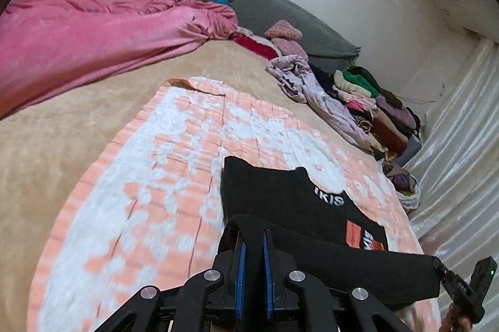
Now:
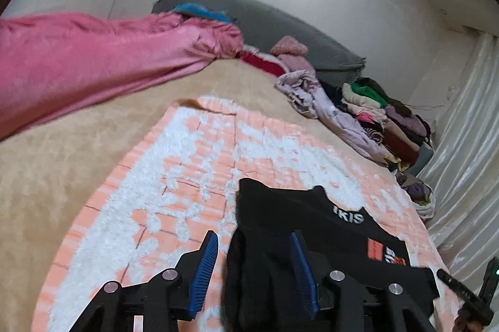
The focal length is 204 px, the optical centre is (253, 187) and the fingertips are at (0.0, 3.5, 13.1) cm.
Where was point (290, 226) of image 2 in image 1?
[270, 202]
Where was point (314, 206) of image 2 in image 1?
[295, 186]
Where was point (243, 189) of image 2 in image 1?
[228, 167]
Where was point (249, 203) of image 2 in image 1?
[233, 179]
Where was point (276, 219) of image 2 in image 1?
[257, 194]
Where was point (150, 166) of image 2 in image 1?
[141, 142]
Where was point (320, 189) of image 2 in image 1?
[302, 170]
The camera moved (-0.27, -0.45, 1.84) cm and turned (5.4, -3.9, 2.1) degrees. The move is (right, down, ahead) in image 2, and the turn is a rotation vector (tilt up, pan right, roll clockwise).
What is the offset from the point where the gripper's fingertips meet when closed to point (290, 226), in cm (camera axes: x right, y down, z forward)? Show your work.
In image 1: (270, 202)
Lens distortion: small
Corrected for the turn = (270, 202) rotated by (-5.4, 3.9, -2.1) degrees = (285, 221)
Shift in x = 285 - 290 = -5 px, too small to triangulate
Estimated depth ~ 25.5 cm
Right of the camera = (x - centre x) * depth / focal length = (290 - 253) * 25.5 / 204 = 4.6 cm
Down from the camera = (y - centre y) * depth / focal length = (226 - 187) * 25.5 / 204 = 4.9 cm
From the fingertips = (right, down, depth) - fingertips = (4.6, 4.9, 25.5) - (0.0, 3.5, 13.1) = (4.6, 1.4, 12.4) cm
If I closed now, would that point be between the fingertips? no
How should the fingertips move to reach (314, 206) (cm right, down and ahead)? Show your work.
In image 1: (295, 186)
Lens distortion: small
Corrected for the turn = (295, 186) rotated by (-5.4, 3.9, -2.1) degrees = (310, 204)
Shift in x = 310 - 314 = -4 px, too small to triangulate
Estimated depth ~ 31.8 cm
Right of the camera ~ 9.9 cm
Down from the camera ~ 3.1 cm
From the fingertips = (right, down, depth) - fingertips = (9.9, 3.1, 31.8) - (0.0, 3.5, 13.1) = (9.9, -0.4, 18.7) cm
If I closed now, would that point be between the fingertips? no
